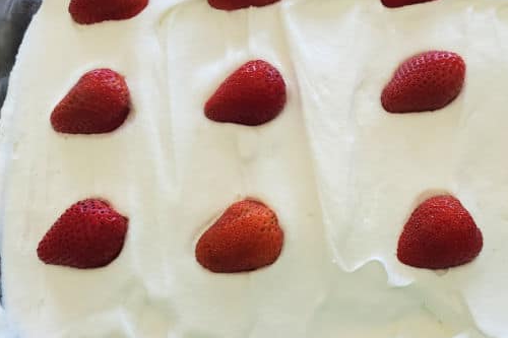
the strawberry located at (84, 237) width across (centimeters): 3.0
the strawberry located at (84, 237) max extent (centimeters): 4.2
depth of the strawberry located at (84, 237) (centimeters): 49.4
